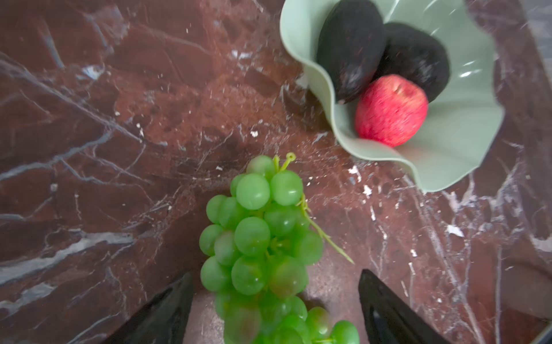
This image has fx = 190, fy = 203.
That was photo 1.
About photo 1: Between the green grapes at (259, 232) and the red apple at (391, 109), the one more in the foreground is the green grapes.
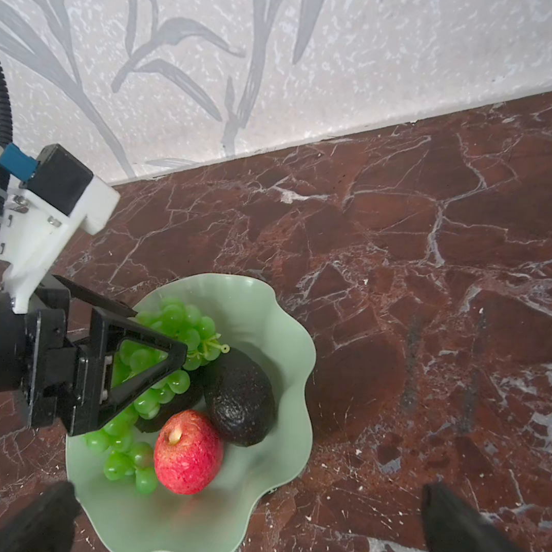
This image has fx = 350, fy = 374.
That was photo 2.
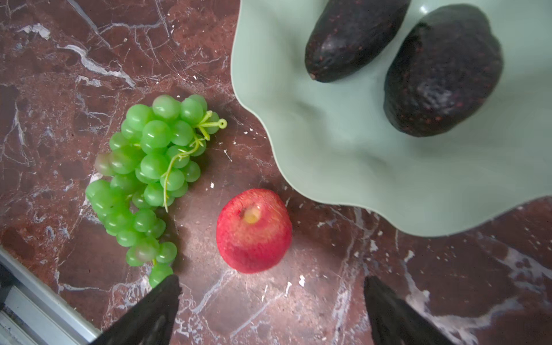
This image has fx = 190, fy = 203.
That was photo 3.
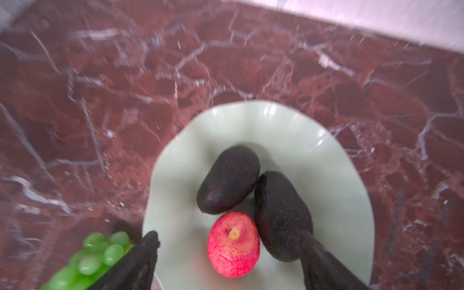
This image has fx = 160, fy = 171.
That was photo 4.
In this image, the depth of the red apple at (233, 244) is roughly 6 inches.
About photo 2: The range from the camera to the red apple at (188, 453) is 11 inches.
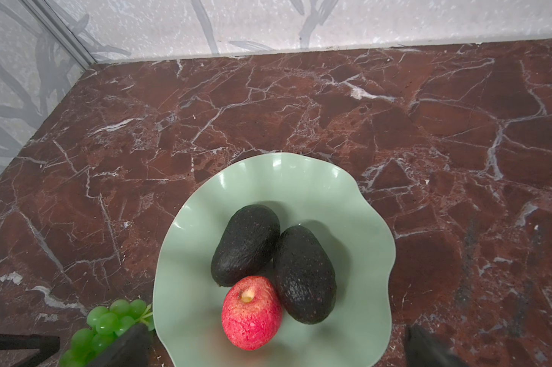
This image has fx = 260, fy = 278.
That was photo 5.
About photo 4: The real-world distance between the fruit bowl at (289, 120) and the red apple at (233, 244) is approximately 6 inches.
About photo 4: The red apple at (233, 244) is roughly 2 inches across.
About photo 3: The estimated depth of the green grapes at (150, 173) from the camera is 6 inches.
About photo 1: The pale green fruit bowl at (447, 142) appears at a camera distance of 7 inches.
